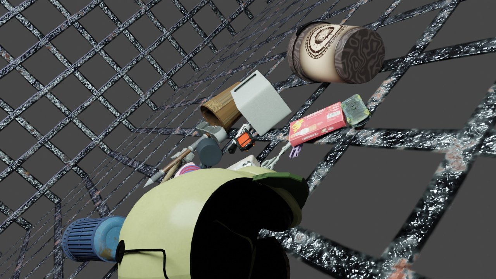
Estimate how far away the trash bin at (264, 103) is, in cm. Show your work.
Opposite edges: (242, 81), (276, 124)
Actual size across the line of sight ≈ 17.2 cm
Size in pixels = sqrt((276 - 242)^2 + (124 - 81)^2) = 55 px
Focal length ≈ 360 px
Distance from the camera = focal length * actual size / size in pixels = 360 * 17.2 / 55 = 112.6 cm
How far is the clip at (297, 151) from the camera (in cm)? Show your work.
Opposite edges: (303, 143), (289, 158)
Actual size across the line of sight ≈ 4.6 cm
Size in pixels = sqrt((303 - 289)^2 + (158 - 143)^2) = 21 px
Distance from the camera = focal length * actual size / size in pixels = 360 * 4.6 / 21 = 78.9 cm
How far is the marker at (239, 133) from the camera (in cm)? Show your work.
Opposite edges: (248, 123), (228, 152)
Actual size across the line of sight ≈ 10.8 cm
Size in pixels = sqrt((248 - 228)^2 + (152 - 123)^2) = 35 px
Distance from the camera = focal length * actual size / size in pixels = 360 * 10.8 / 35 = 111.1 cm
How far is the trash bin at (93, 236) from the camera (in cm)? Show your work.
Opposite edges: (62, 238), (119, 238)
Actual size across the line of sight ≈ 17.2 cm
Size in pixels = 119 - 62 = 57 px
Distance from the camera = focal length * actual size / size in pixels = 360 * 17.2 / 57 = 108.6 cm
